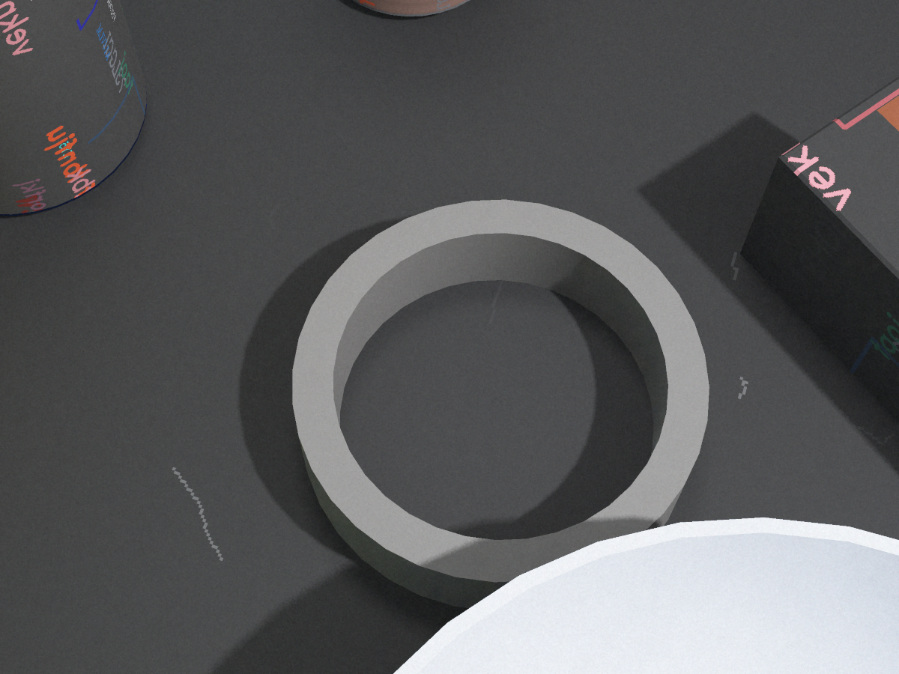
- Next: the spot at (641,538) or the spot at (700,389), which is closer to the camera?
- The spot at (641,538).
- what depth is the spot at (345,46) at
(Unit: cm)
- 39.0cm.
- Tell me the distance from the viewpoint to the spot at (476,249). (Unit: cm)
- 34.3cm.
